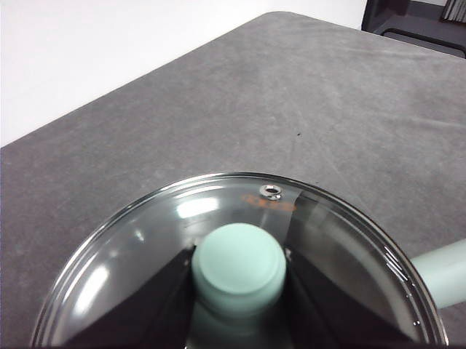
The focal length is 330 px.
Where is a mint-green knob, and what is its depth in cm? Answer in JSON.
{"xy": [238, 262], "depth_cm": 10.3}
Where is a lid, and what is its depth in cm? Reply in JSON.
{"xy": [321, 232], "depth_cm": 16.6}
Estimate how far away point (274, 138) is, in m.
0.44
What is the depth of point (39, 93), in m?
0.44
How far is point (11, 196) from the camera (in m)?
0.37
